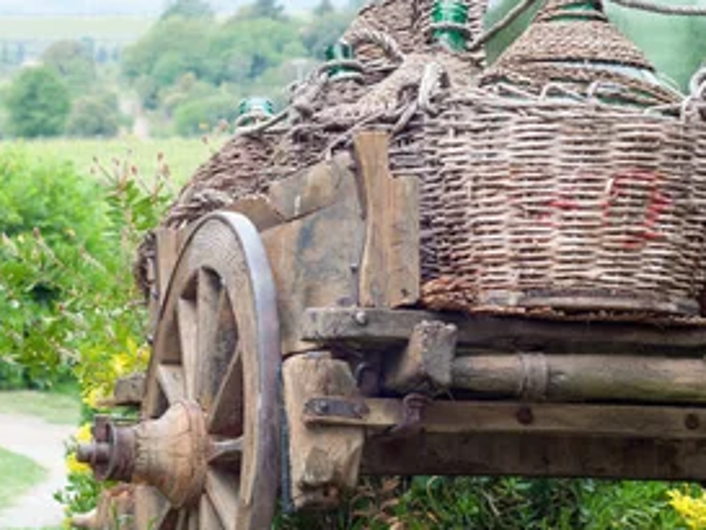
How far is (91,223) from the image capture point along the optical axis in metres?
25.5

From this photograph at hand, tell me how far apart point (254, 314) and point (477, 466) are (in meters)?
0.71

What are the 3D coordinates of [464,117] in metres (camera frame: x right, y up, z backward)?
(0.23, 0.31, -3.95)

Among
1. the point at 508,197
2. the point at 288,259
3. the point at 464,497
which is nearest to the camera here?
the point at 508,197

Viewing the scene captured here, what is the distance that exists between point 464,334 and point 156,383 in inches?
68.1

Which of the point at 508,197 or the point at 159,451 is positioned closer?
the point at 508,197

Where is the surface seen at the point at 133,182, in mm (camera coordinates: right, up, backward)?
(-962, 362, -8223)

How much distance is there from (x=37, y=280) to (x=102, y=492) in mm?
2044

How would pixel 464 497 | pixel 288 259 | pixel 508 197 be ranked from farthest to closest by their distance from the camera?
pixel 464 497 → pixel 288 259 → pixel 508 197

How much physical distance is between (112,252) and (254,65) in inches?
2029

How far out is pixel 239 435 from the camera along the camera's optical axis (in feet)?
16.2

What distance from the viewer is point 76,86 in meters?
78.0

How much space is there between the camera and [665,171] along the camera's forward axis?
387cm

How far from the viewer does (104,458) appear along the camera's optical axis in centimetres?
485

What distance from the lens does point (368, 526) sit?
6.20 m

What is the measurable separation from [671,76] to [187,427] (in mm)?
1540

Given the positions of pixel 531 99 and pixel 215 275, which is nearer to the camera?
pixel 531 99

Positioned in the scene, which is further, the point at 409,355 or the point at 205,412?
the point at 205,412

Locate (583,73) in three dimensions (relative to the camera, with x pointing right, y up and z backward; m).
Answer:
(0.50, 0.42, -4.11)

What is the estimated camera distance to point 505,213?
3.86 m

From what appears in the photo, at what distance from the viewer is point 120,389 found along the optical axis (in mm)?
6228

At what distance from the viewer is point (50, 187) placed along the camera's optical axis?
24.9 metres

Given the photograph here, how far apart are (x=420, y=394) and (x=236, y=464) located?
2.90 ft
